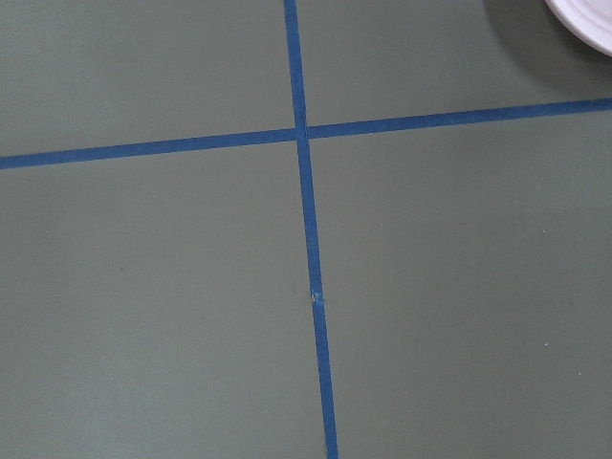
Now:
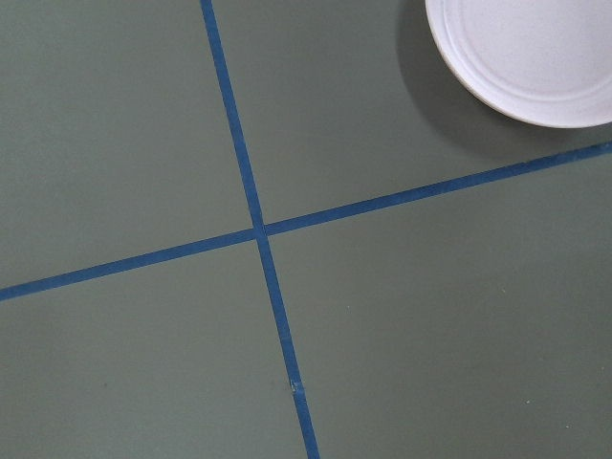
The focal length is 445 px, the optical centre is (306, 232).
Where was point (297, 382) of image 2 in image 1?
[318, 293]
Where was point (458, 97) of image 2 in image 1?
[536, 17]
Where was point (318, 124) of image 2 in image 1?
[381, 25]
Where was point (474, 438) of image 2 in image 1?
[486, 372]
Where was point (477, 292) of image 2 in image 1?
[517, 228]
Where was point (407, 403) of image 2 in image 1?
[426, 329]
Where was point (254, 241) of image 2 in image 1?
[294, 142]
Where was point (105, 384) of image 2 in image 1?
[122, 268]
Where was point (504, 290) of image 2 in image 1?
[544, 230]
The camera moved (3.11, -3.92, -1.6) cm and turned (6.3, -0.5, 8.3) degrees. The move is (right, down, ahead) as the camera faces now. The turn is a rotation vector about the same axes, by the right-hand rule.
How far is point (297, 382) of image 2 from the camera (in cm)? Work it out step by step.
Same point in image 1: (318, 293)
Lens distortion: small
With the camera's turn undone = (318, 293) rotated by (-6.3, 0.5, -8.3) degrees = (335, 341)
Parallax in y = 341 - 382 = -41 px
Pixels from centre = 341 - 232 = 109 px
Depth = (focal length * move down - pixels from centre * move ahead) / parallax = (445 * (-3.92) - 109 * (-1.6)) / (-41) = (-1744.4 - (-174.4)) / (-41) = -1570 / (-41) = 38.3 cm
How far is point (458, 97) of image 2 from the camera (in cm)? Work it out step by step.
Same point in image 1: (536, 17)
Lens distortion: small
With the camera's turn undone = (536, 17) rotated by (-6.3, 0.5, -8.3) degrees = (501, 44)
Parallax in y = 44 - 97 = -53 px
Pixels from centre = 44 - 232 = -188 px
Depth = (focal length * move down - pixels from centre * move ahead) / parallax = (445 * (-3.92) - (-188) * (-1.6)) / (-53) = (-1744.4 - 300.8) / (-53) = -2045.2 / (-53) = 38.6 cm
